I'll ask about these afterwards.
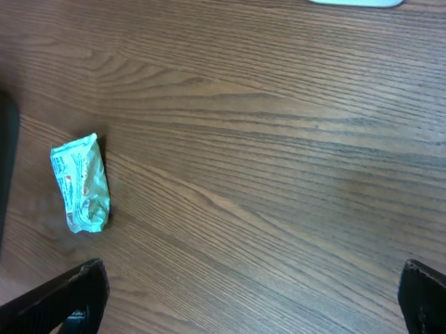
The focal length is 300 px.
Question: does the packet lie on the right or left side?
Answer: Left.

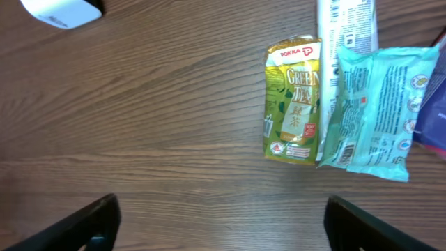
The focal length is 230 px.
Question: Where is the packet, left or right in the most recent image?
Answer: Right.

